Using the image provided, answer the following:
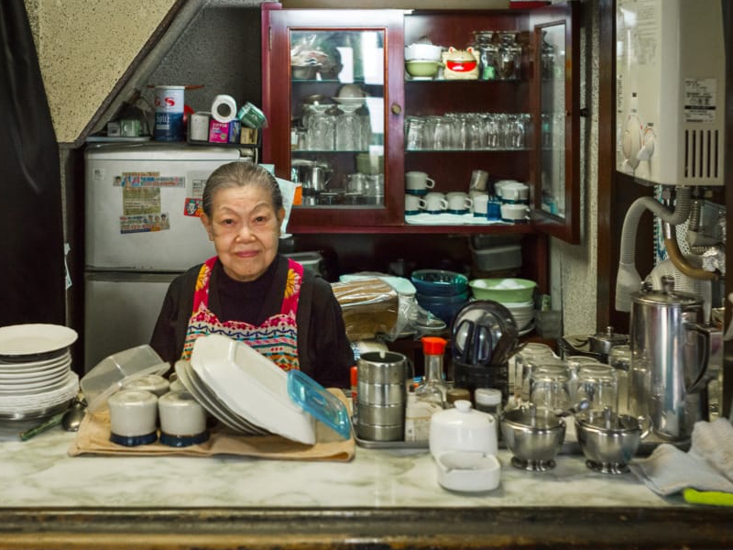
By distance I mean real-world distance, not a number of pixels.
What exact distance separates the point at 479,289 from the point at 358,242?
0.81 meters

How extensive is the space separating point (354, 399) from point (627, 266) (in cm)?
161

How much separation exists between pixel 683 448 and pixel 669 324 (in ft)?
0.85

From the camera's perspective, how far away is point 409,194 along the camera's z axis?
5206mm

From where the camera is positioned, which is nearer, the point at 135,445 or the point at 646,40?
the point at 135,445

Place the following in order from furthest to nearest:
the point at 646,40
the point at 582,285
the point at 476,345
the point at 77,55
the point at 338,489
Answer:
the point at 582,285, the point at 77,55, the point at 646,40, the point at 476,345, the point at 338,489

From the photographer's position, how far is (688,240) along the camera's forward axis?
3.31 m

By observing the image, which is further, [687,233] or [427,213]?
[427,213]

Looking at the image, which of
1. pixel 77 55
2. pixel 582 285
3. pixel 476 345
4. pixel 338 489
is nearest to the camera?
pixel 338 489

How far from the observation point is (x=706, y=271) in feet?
10.4

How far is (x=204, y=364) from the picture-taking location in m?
2.02

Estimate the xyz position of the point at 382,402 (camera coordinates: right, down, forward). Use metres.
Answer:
(0.03, 0.27, 2.11)

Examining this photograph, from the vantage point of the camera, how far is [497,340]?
2.29 meters

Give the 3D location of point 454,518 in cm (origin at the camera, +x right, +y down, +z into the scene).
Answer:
(15, 42, 174)

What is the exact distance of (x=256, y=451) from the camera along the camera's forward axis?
2046 mm

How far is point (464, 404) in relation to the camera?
80.1 inches

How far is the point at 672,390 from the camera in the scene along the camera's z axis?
84.9 inches

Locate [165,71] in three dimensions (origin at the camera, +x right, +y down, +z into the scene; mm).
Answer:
(-1094, -1109, 5436)

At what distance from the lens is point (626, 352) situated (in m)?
2.40

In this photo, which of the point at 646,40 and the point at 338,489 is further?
the point at 646,40

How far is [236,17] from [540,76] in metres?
1.72

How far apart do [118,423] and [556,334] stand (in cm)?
335

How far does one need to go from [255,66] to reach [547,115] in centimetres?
164
